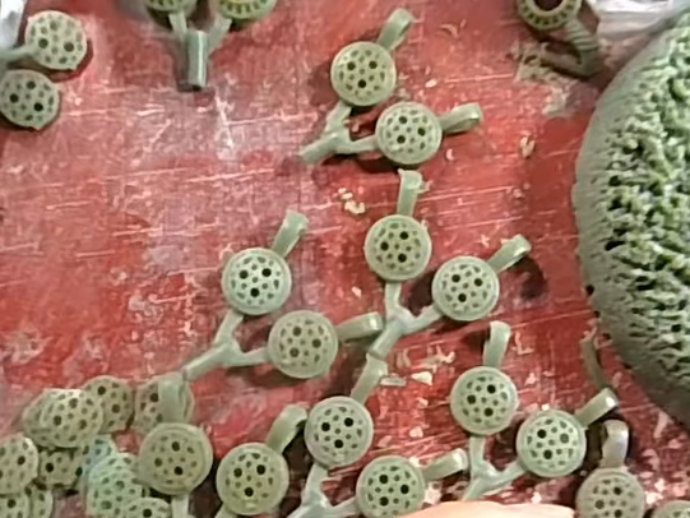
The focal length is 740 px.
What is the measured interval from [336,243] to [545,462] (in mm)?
65

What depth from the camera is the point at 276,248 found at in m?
0.158

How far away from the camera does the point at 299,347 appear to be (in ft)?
0.501

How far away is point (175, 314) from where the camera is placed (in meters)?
0.161

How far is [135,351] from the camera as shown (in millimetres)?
159

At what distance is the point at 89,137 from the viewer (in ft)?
0.554

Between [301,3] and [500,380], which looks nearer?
[500,380]

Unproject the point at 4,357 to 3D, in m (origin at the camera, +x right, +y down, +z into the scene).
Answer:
(-0.069, 0.021, 0.160)

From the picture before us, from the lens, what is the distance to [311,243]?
0.163 m

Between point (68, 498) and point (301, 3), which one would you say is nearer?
point (68, 498)

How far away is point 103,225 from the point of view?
165 millimetres

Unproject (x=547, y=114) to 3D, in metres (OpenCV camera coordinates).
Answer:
(0.047, -0.033, 0.167)

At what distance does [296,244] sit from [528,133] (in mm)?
58

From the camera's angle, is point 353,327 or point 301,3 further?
point 301,3

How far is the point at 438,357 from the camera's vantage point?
0.157m

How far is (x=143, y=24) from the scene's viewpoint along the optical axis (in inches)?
6.86

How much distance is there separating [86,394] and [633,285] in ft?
0.370

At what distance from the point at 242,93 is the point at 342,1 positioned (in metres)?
0.031

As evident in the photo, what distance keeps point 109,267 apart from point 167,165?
2.5 cm

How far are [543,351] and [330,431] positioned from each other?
0.049 metres

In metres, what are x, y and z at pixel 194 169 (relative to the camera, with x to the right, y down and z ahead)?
(-0.032, -0.019, 0.167)
